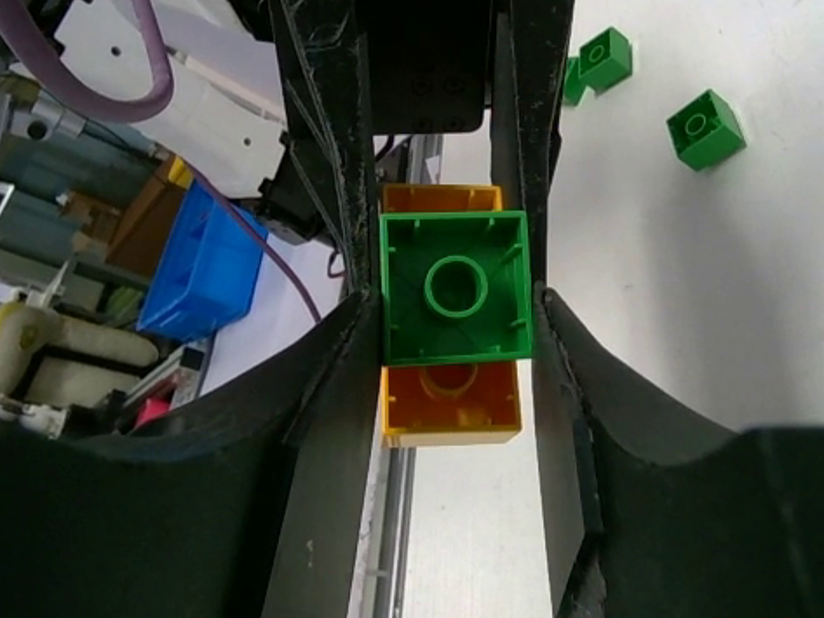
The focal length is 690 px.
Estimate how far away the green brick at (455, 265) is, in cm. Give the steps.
Actual size ≈ 3.1 cm
Edge pixels: (454, 212), (458, 362)
Apparent size = √((458 − 454)² + (362 − 212)²) = 150 px
Depth = focal length × actual size / apparent size = 690 × 3.1 / 150 = 14.3 cm
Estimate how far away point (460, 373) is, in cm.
15.7
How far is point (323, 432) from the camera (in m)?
0.084
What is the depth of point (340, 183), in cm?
16.0
